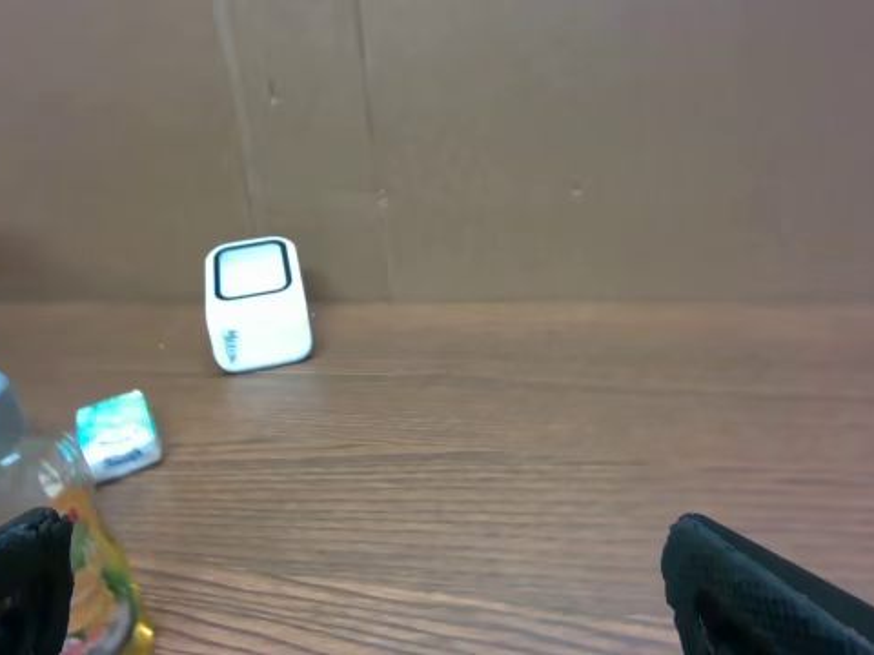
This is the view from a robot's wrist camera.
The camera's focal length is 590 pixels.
From the end effector fingertips to the bottle at (10, 472) it is 19.1 cm.
